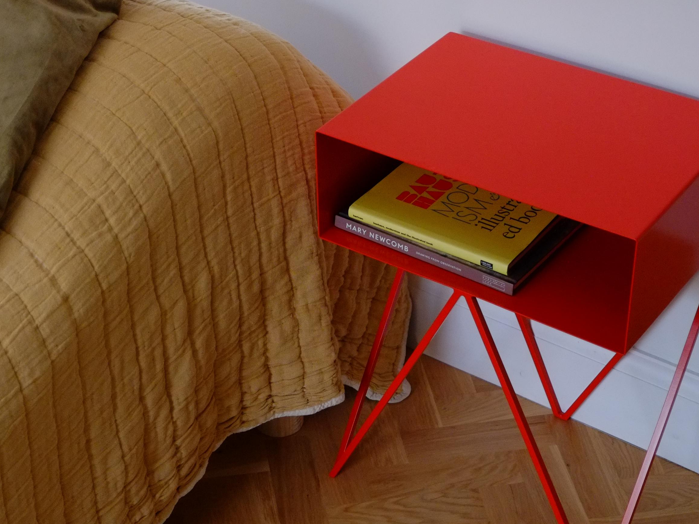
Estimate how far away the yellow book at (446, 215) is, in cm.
113.9
